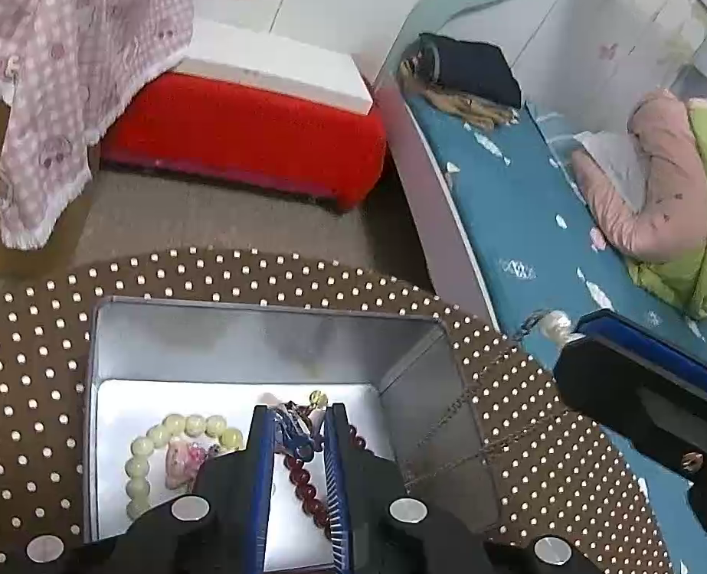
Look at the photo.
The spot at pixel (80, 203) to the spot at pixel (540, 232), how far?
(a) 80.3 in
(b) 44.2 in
(b) 44.2 in
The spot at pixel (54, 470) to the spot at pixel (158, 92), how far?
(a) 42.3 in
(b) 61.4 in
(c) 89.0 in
(a) 42.3 in
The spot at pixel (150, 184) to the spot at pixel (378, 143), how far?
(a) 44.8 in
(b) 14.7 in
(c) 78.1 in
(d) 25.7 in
(d) 25.7 in
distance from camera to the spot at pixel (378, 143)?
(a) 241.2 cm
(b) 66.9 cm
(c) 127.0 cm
(c) 127.0 cm
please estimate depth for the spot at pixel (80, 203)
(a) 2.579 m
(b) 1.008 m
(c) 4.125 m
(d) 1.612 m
(b) 1.008 m
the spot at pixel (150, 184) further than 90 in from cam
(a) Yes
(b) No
(b) No
